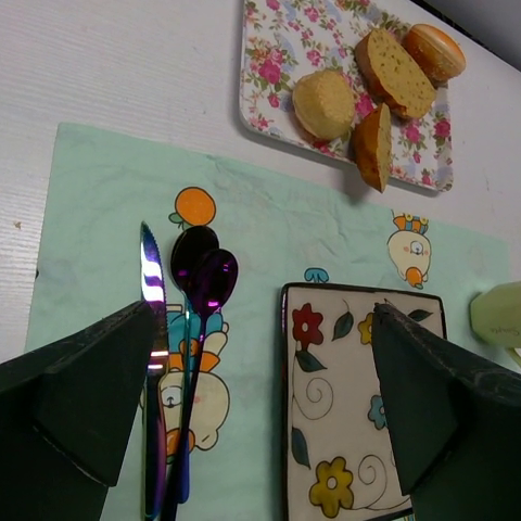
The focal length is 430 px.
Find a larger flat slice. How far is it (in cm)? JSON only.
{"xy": [393, 71], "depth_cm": 48.2}
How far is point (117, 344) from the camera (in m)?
0.12
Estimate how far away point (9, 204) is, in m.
0.29
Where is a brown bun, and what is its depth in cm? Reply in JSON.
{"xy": [437, 51], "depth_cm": 50.6}
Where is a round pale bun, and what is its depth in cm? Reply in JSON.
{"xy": [325, 103], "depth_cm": 39.9}
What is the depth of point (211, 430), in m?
0.34
